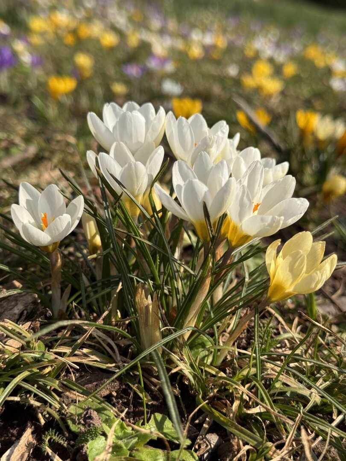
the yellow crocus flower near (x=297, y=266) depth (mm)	274
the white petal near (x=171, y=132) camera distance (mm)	313
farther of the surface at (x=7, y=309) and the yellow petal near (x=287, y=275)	surface at (x=7, y=309)
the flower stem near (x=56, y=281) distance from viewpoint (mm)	323
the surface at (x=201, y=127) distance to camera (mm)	327
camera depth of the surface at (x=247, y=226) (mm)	273
